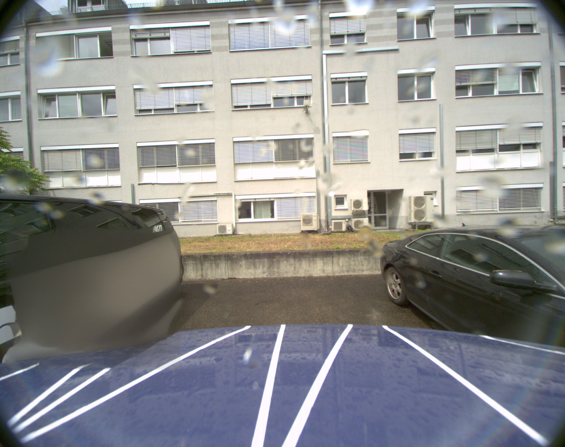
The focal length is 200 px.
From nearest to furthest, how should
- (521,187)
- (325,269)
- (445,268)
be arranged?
(445,268) < (325,269) < (521,187)

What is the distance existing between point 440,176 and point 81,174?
62.6ft

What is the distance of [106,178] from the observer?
10.9 meters

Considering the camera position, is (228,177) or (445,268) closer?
(445,268)

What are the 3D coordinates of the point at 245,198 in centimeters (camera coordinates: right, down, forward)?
(-204, -142, 1048)

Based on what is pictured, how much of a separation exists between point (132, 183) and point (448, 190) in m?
16.6

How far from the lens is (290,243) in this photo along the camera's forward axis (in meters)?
7.79

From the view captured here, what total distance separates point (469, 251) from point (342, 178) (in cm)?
851

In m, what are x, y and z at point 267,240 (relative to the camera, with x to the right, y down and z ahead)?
(-0.73, 0.68, 8.97)

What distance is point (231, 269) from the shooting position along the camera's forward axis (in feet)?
16.8

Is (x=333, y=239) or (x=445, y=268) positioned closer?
(x=445, y=268)

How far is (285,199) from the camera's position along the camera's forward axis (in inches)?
412

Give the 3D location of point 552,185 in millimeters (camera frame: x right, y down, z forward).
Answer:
(13531, -2006, 9986)

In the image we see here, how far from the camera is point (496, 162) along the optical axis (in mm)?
10229

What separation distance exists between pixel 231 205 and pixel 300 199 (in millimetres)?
3665

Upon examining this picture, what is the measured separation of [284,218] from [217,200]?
3.65 m

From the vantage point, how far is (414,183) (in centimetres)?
1021

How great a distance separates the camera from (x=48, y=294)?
182 cm

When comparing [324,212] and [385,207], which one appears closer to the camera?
[324,212]

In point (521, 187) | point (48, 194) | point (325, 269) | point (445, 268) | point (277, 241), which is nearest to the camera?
point (445, 268)

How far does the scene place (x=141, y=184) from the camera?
1080 cm

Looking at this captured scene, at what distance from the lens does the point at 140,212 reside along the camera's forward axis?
10.8 meters

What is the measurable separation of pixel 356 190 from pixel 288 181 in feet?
11.6
